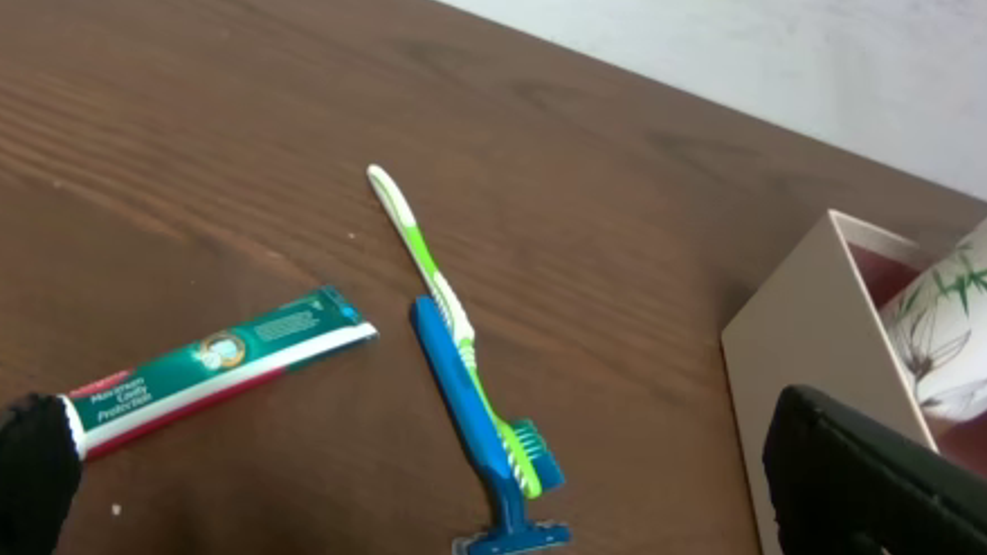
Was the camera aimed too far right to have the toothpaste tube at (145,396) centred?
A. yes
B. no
A
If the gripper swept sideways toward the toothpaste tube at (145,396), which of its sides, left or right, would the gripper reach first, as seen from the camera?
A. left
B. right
B
